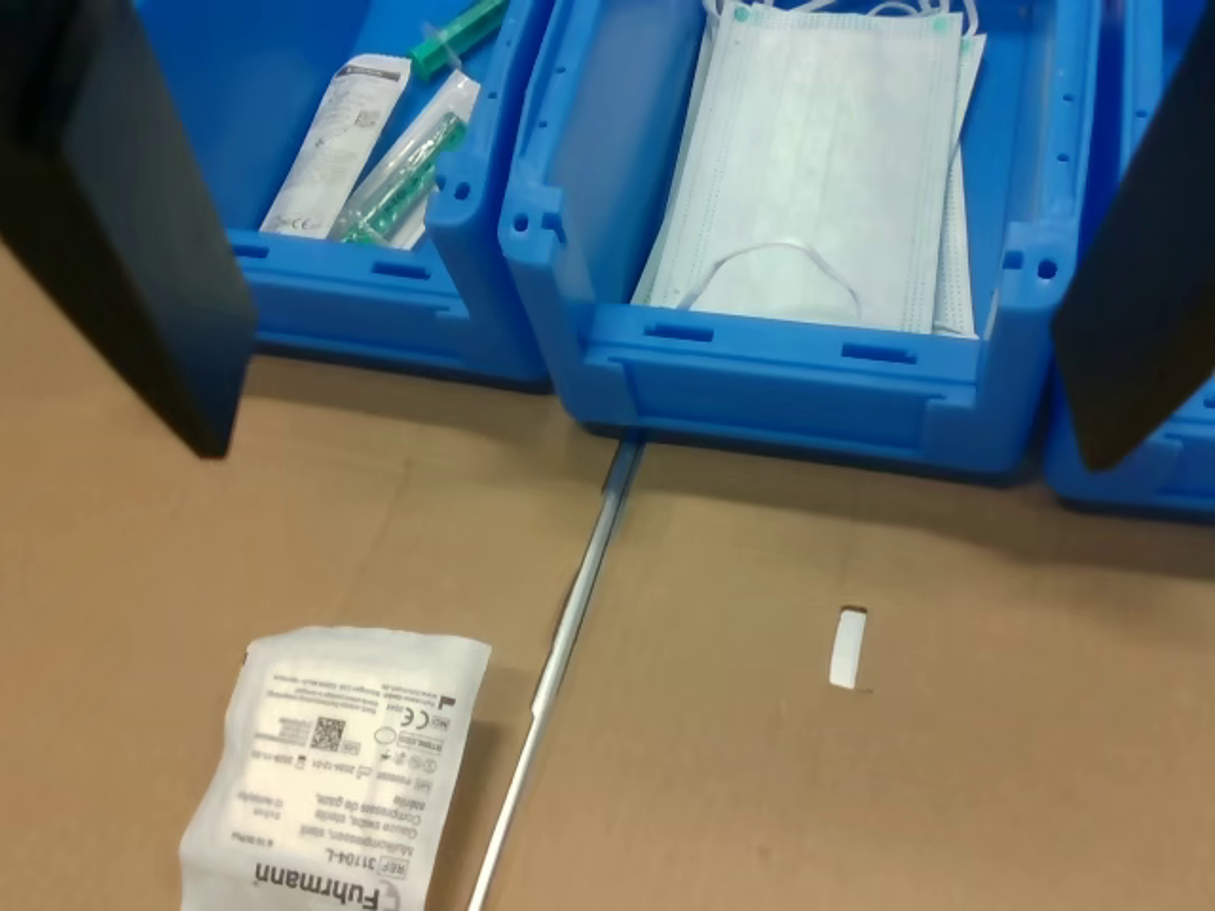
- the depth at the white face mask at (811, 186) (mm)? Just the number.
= 432
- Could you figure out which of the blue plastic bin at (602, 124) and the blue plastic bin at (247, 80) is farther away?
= blue plastic bin at (247, 80)
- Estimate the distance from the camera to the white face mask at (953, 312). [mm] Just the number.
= 402
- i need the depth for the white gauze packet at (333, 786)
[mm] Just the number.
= 314
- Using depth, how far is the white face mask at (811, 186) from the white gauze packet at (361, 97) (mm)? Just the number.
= 196
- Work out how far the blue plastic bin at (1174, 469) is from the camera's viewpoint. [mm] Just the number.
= 334
